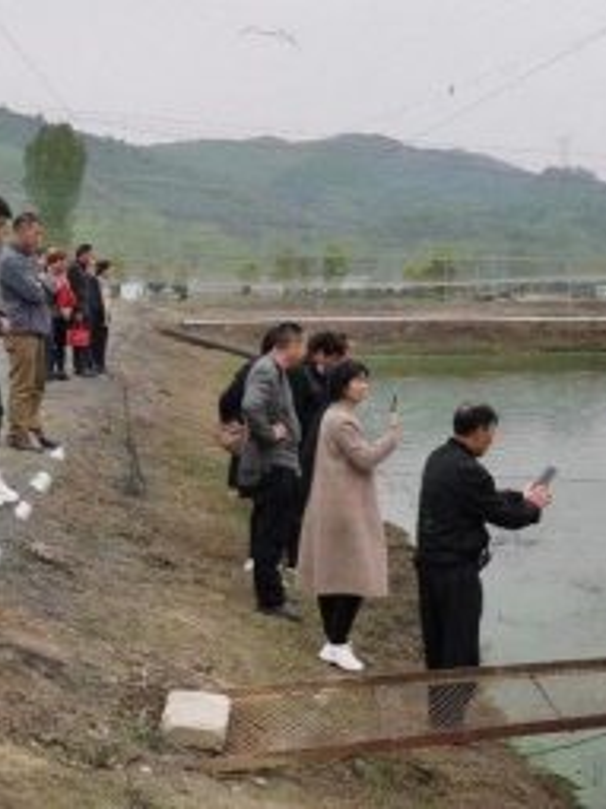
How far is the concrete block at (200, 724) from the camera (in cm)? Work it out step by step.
Edges: (159, 720), (230, 720)
True span ~ 30.5 cm
Span in the image = 230 - 159 = 71 px
Focal length ~ 1330 px
Depth = focal length * true span / span in the image = 1330 * 30.5 / 71 = 571.3 cm
